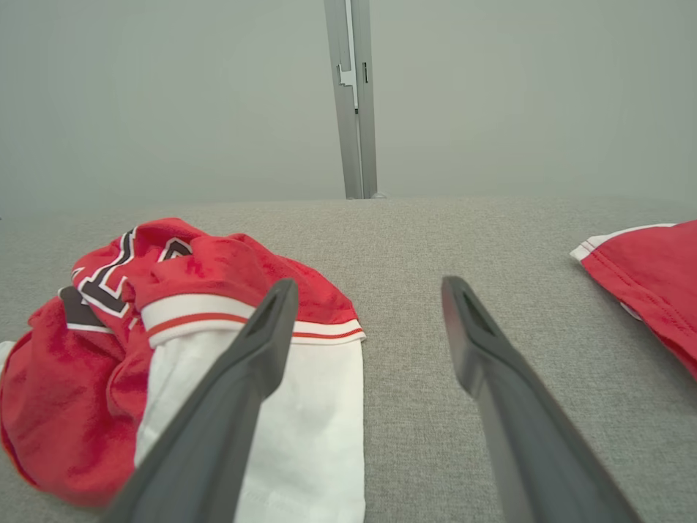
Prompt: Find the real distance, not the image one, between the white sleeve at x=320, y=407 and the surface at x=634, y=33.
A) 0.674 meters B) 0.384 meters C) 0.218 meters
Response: A

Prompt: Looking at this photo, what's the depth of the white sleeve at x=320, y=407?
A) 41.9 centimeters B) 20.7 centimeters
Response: B

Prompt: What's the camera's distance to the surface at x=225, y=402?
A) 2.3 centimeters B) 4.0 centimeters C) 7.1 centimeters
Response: C

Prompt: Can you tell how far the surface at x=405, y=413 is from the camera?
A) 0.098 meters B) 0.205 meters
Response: B

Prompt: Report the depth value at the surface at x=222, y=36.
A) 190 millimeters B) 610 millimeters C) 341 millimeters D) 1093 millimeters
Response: B

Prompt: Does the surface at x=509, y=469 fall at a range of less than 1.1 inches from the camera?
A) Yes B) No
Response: B

